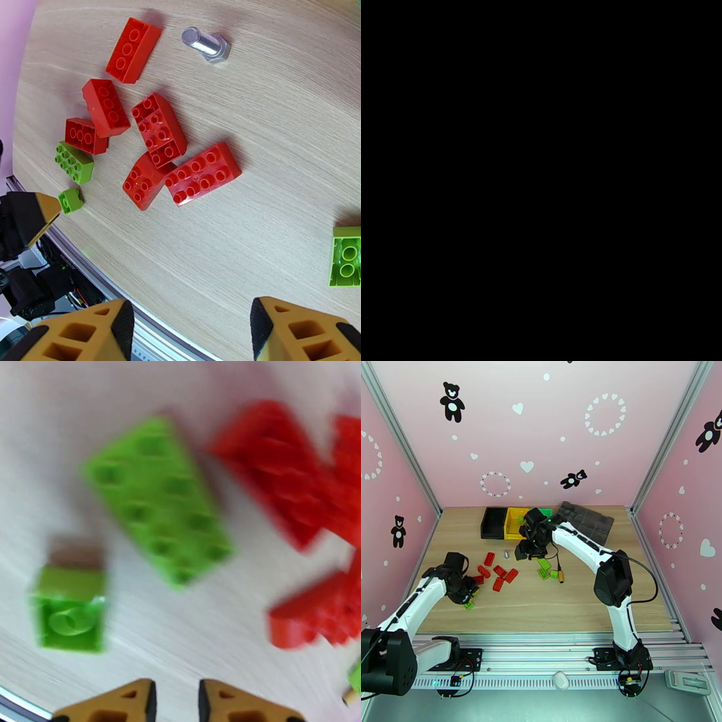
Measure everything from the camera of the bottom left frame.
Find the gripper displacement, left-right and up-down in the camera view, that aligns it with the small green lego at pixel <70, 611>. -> Shift it 4.3 centimetres to the left and 1.8 centimetres up.
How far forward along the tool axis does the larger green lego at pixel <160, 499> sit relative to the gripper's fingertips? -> About 3.3 centimetres, forward only.
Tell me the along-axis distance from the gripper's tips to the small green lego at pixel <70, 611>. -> That'd be 2.1 centimetres.
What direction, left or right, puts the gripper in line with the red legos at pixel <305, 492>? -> Pretty sure it's right.
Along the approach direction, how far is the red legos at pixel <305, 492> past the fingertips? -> 4.9 centimetres forward.
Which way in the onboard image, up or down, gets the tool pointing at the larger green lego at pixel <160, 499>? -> Up, in the image.
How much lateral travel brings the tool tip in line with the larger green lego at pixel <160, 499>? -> Maybe 0.7 centimetres to the left.
